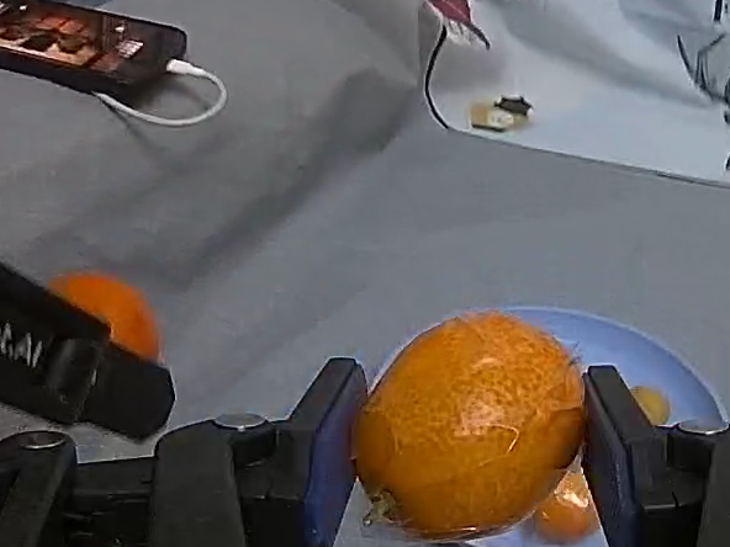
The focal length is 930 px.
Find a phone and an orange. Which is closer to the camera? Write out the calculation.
Phone: pixel (88, 49), depth ~ 50.9 cm
Orange: pixel (471, 421), depth ~ 11.8 cm
Depths: 11.8 < 50.9
Closer: orange
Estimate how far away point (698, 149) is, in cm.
79.7
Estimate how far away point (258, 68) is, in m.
0.594
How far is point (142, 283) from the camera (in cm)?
50.4
